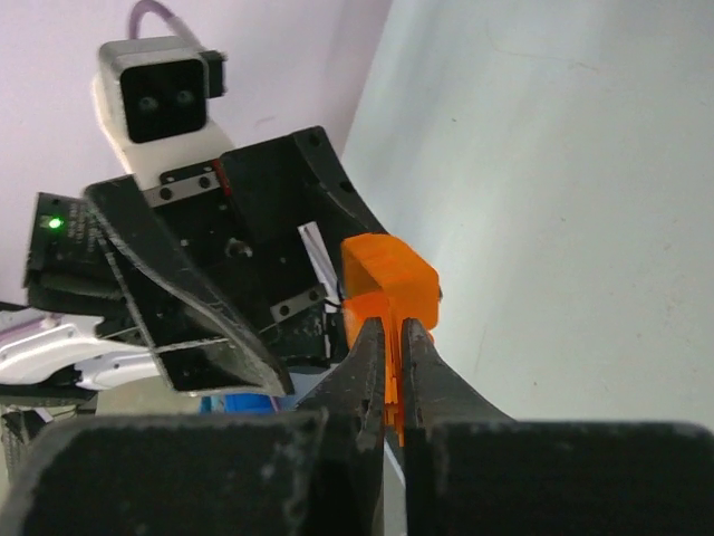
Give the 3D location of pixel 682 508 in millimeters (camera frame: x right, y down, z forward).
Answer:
(21, 16, 29)

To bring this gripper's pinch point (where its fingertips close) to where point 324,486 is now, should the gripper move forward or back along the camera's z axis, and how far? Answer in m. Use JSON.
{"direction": "back", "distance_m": 0.114}

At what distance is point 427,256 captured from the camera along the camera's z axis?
1.758 ft

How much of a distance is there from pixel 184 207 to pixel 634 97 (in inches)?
12.24

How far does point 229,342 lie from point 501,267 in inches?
12.00

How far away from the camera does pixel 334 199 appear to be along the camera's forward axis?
0.826 ft

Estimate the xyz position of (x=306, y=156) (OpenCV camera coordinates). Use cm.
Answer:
(-2.7, -5.9, 26.0)

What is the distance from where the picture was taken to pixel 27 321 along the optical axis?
0.448 m

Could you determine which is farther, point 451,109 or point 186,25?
point 186,25

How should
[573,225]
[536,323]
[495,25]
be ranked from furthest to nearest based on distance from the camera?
[495,25] → [536,323] → [573,225]

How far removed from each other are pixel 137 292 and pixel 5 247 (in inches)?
25.13

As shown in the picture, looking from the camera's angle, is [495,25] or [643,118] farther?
[495,25]

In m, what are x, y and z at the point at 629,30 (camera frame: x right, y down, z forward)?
(0.202, -0.176, 0.337)

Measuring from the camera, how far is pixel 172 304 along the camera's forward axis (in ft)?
0.731

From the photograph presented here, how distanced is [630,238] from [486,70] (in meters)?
0.241

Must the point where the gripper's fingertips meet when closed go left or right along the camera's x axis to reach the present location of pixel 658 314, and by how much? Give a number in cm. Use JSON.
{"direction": "right", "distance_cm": 18.7}

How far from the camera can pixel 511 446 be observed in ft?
0.106

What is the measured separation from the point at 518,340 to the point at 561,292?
0.199ft

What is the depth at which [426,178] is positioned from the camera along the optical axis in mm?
549

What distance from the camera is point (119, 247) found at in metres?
0.206

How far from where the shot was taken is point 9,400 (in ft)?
1.574

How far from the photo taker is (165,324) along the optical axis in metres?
0.221

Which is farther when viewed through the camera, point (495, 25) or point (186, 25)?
point (186, 25)

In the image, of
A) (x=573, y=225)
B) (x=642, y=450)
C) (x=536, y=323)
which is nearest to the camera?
(x=642, y=450)

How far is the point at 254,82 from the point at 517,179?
17.40 inches

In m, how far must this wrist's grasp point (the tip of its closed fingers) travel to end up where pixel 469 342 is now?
0.333

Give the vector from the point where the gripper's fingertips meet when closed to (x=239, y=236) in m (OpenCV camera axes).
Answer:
(-0.075, -0.035, 0.112)
